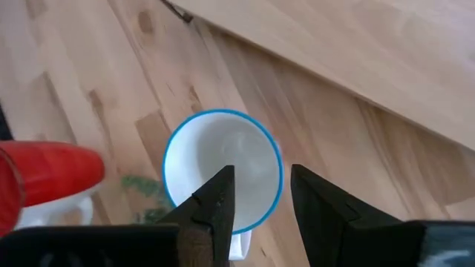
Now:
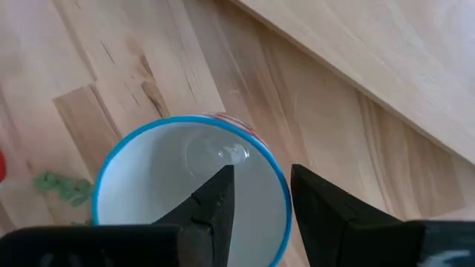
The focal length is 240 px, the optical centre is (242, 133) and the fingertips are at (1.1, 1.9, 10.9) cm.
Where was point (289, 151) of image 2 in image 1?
[306, 152]
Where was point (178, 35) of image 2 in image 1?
[215, 69]
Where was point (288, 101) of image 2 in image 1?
[300, 112]
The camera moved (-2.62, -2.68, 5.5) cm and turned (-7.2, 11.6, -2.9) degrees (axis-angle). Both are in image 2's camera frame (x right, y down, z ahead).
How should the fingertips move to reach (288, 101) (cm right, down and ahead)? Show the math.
Same point in image 1: (300, 112)
Lens distortion: small
Corrected for the turn = (300, 112) rotated by (7.2, -11.6, 2.9) degrees = (253, 84)
Parallax in x = 253 - 288 = -35 px
Pixels from centre = 253 - 242 = 11 px
Depth = (focal length * move right - pixels from centre * move ahead) / parallax = (240 * (-2.62) - 11 * 5.5) / (-35) = (-628.8 - 60.5) / (-35) = -689.3 / (-35) = 19.7 cm
Right of the camera = (x - centre x) * depth / focal length = (288 - 242) * 19.7 / 240 = 3.8 cm
Down from the camera = (y - centre y) * depth / focal length = (101 - 133) * 19.7 / 240 = -2.6 cm
Offset = (right, down, depth) - fingertips = (3.8, -2.6, 19.7) - (1.1, 1.9, 10.9) = (2.7, -4.5, 8.8) cm
Between the fingers? no
